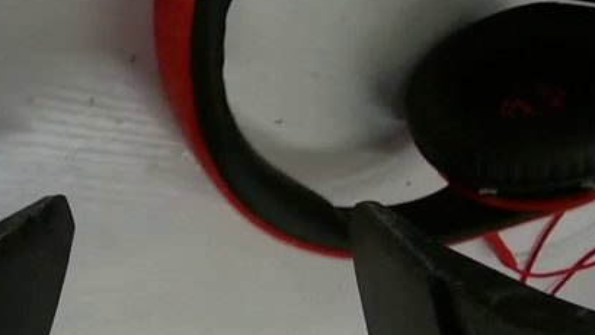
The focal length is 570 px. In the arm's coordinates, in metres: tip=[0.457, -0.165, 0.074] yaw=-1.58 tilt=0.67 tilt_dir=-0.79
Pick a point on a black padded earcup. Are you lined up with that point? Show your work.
Black padded earcup: at (546, 98)
Spot straight below the gripper: (136, 139)
Offset right in the picture ≈ 0.136 m
Offset up in the picture ≈ 0.007 m
Picture right, in the arm's axes = (cos(yaw), sin(yaw)) = (cos(-1.58), sin(-1.58)) = (-0.009, -1.000)
Picture up, in the arm's axes = (-sin(yaw), cos(yaw)) = (1.000, -0.009)
Move = offset right × picture right + offset up × picture up = 0.136 × (-0.009, -1.000) + 0.007 × (1.000, -0.009) = (0.006, -0.136) m
Goal = tip + move = (0.457, -0.165) + (0.006, -0.136) = (0.463, -0.301) m
Length of the move = √(0.006² + (-0.136)²) = 0.136 m
Lined up (within 0.02 m)? 0.136 ≥ 0.02, so no
